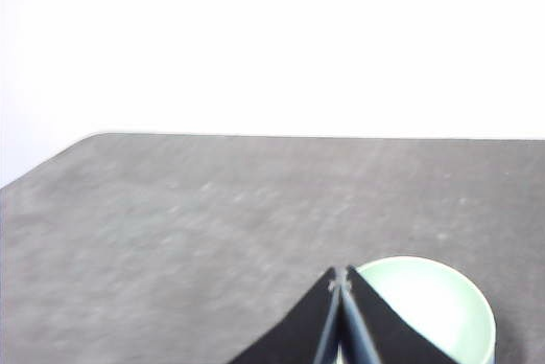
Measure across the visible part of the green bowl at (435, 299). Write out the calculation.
Physical size ≈ 12.4 cm
Edges: (382, 258), (494, 345)
Size in pixels = √((494 - 382)² + (345 - 258)²) = 142 px
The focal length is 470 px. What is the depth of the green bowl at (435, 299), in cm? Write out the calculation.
Distance from the camera = focal length × physical size / size in pixels = 470 × 12.4 / 142 = 41.0 cm
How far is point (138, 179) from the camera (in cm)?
84.1
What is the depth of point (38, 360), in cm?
50.9
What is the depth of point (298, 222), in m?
0.661
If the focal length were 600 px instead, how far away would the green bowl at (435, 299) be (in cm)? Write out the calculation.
Distance from the camera = focal length × physical size / size in pixels = 600 × 12.4 / 142 = 52.4 cm
